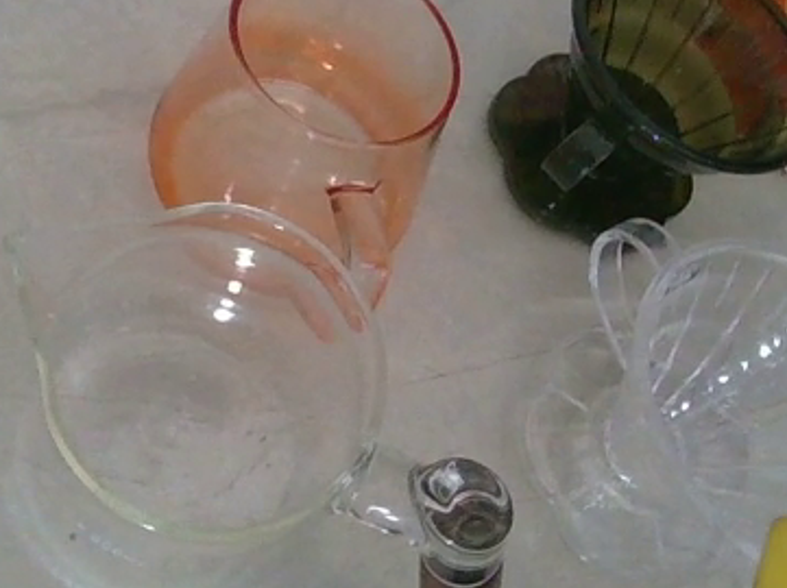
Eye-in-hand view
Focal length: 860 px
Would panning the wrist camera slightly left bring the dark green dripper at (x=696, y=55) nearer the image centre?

no

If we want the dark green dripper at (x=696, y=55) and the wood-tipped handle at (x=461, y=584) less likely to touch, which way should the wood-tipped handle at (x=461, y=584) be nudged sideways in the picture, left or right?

left

